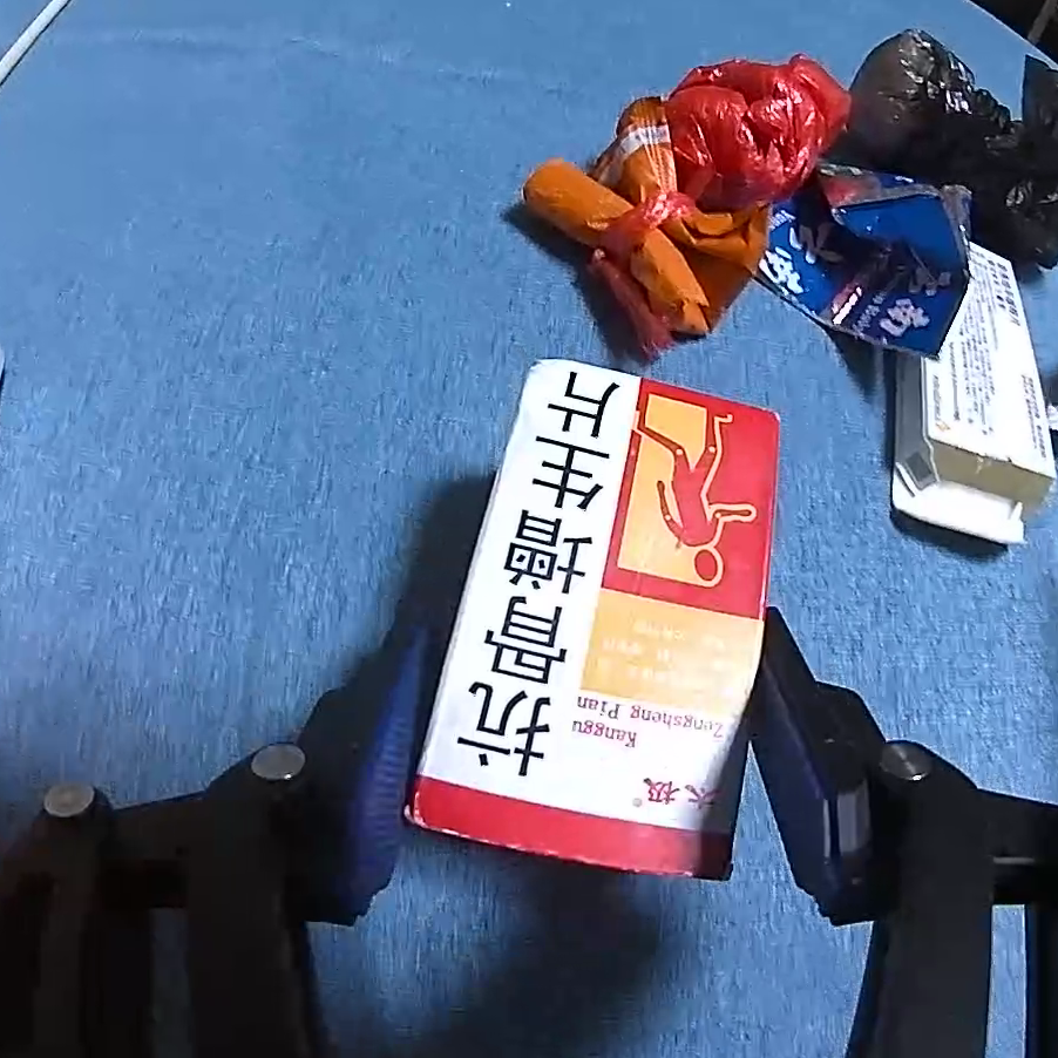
Jaw opening for the white-and-red box @ [612, 612]? Measure in mm. Roughly is fine.
42 millimeters

Between the blue wrapper and the white-and-red box @ [612, 612], what's closest to the camera?
The white-and-red box

